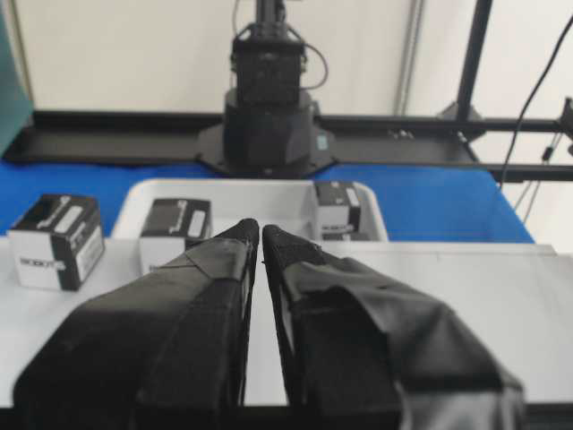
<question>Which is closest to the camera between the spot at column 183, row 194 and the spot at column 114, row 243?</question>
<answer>the spot at column 114, row 243</answer>
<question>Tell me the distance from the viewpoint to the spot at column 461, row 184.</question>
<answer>736 mm</answer>
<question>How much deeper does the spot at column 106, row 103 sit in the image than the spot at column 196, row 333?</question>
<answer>1136 mm</answer>
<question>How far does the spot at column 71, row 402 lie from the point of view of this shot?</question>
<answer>49 mm</answer>
